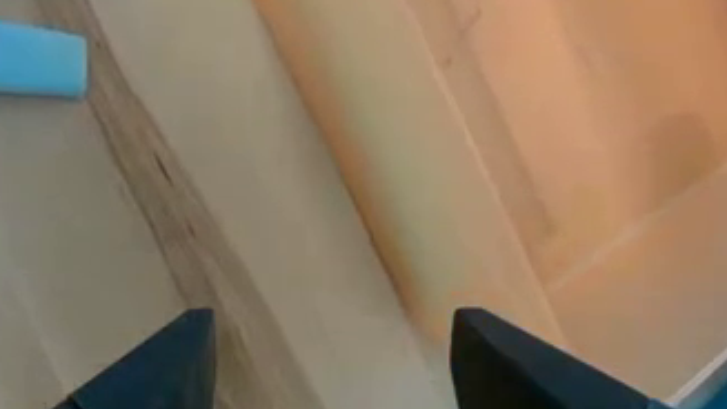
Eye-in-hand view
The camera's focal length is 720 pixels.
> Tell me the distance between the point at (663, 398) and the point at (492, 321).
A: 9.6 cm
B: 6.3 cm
B
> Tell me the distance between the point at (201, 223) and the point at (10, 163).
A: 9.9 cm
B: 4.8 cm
B
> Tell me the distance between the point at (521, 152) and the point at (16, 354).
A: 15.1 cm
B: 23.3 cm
A
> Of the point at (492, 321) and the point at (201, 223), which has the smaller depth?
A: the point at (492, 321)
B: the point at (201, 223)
A
